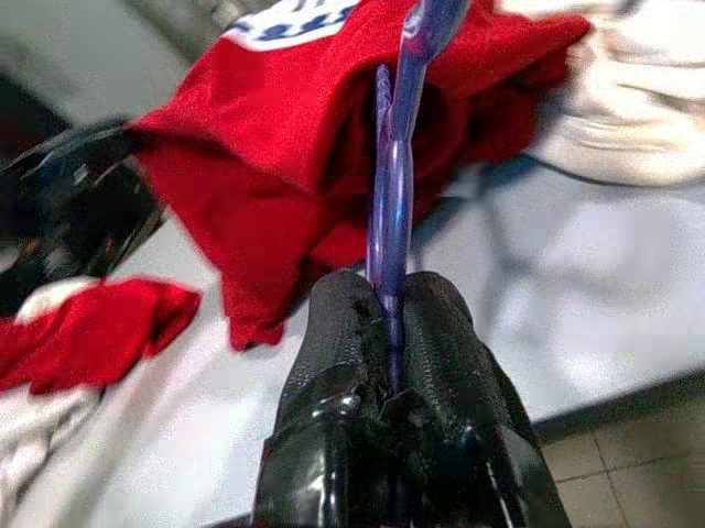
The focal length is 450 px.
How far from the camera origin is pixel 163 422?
335 millimetres

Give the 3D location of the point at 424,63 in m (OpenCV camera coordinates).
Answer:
(0.014, -0.036, 0.081)

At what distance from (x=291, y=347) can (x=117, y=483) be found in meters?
0.181

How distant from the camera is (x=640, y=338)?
0.132 metres

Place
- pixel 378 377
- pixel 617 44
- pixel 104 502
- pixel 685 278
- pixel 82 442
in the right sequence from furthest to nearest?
1. pixel 82 442
2. pixel 104 502
3. pixel 617 44
4. pixel 685 278
5. pixel 378 377

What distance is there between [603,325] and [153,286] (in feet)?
1.462

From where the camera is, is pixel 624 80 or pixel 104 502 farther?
pixel 104 502

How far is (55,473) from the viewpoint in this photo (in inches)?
16.89

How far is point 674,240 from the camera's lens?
14.3 cm

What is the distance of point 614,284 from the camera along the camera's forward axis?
14.8cm

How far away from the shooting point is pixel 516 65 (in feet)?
0.593

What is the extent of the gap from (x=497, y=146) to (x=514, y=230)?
0.165 ft

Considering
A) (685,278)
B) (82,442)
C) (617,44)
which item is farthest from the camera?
(82,442)

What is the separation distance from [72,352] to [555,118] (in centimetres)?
50.0

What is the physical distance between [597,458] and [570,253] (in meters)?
0.820

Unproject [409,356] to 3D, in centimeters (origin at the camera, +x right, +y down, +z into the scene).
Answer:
(0.9, 1.5, 7.1)

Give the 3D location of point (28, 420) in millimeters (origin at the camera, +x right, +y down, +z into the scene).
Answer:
(-338, 168, 472)

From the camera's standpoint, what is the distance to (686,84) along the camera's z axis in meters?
0.152

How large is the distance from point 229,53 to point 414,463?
257 mm

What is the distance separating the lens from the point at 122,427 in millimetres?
387

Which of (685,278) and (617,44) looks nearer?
(685,278)

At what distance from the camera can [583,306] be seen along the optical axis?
151 mm

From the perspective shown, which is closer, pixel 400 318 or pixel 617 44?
pixel 400 318
